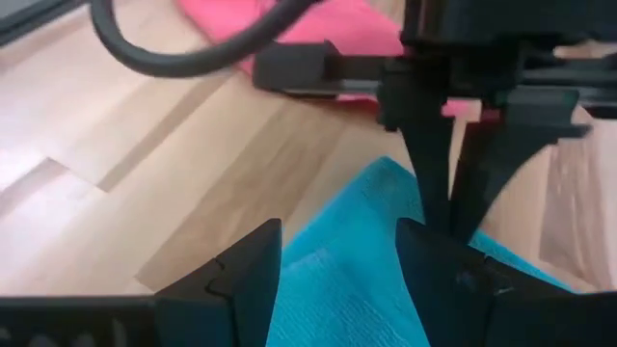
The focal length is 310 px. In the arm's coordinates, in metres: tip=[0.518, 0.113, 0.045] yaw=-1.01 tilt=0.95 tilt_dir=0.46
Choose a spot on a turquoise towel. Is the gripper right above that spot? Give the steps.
Turquoise towel: at (343, 306)
Going straight down, the gripper lands at: (315, 272)
Error right in the image ≈ 0.013 m
Error up in the image ≈ -0.017 m
Image right, in the arm's axes = (cos(yaw), sin(yaw)) = (cos(-1.01), sin(-1.01)) = (0.532, -0.847)
Image up, in the arm's axes = (-sin(yaw), cos(yaw)) = (0.847, 0.532)
Move = error right × image right + error up × image up = 0.013 × (0.532, -0.847) + (-0.017) × (0.847, 0.532) = (-0.007, -0.020) m
Goal = tip + move = (0.518, 0.113) + (-0.007, -0.020) = (0.511, 0.093) m
Length of the move = √((-0.007)² + (-0.020)²) = 0.021 m
Lined up (within 0.02 m)? 0.021 ≥ 0.02, so no
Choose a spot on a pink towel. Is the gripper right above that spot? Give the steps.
Pink towel: at (343, 22)
Going straight down, the gripper lands at: (315, 272)
Error right in the image ≈ 0.022 m
Error up in the image ≈ 0.196 m
Image right, in the arm's axes = (cos(yaw), sin(yaw)) = (cos(-1.01), sin(-1.01)) = (0.532, -0.847)
Image up, in the arm's axes = (-sin(yaw), cos(yaw)) = (0.847, 0.532)
Move = error right × image right + error up × image up = 0.022 × (0.532, -0.847) + 0.196 × (0.847, 0.532) = (0.178, 0.086) m
Goal = tip + move = (0.518, 0.113) + (0.178, 0.086) = (0.696, 0.199) m
Length of the move = √(0.178² + 0.086²) = 0.198 m
Lined up (within 0.02 m)? 0.198 ≥ 0.02, so no
